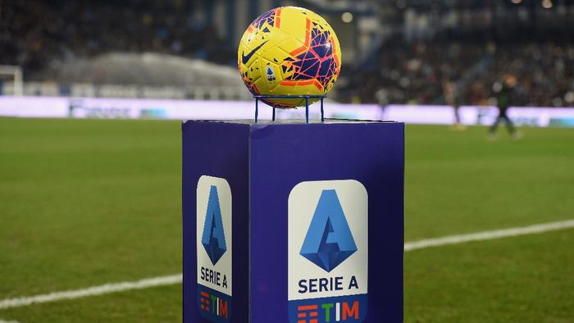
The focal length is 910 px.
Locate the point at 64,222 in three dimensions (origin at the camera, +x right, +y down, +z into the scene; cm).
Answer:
(-229, 63, 934)

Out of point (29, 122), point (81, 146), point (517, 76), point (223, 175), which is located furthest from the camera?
point (517, 76)

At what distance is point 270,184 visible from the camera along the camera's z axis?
11.3 feet

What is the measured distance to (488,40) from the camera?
52.8 meters

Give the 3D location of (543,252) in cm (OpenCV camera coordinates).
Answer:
(217, 77, 769)

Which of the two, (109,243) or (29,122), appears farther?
(29,122)

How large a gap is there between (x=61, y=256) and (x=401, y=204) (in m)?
4.39

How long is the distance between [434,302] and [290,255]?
8.29ft

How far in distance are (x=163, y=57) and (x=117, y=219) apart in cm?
4276

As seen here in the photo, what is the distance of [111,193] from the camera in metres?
12.0

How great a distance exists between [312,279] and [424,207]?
735 cm

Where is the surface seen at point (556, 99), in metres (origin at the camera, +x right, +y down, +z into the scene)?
(12.44, -2.86, 41.97)

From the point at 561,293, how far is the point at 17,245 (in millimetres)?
4543

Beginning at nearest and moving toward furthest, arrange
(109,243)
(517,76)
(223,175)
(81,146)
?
(223,175)
(109,243)
(81,146)
(517,76)

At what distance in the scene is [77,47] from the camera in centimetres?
4781

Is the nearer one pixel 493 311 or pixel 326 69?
pixel 326 69

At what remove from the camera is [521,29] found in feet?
171

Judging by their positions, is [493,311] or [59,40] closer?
[493,311]

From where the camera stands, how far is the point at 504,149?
2173cm

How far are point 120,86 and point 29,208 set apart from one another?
36.2 metres

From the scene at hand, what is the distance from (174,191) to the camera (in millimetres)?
12367

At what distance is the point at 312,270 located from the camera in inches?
141

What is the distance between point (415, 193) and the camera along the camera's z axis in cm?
1234
